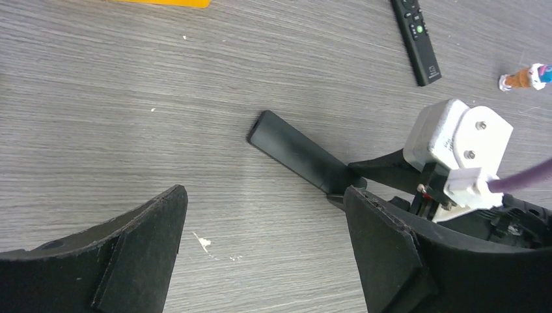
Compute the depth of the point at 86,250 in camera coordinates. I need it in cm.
Roughly 6.7 centimetres
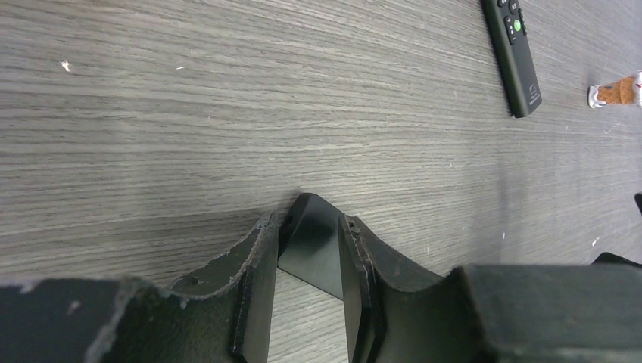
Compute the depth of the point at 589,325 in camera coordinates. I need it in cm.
Roughly 3.2 centimetres
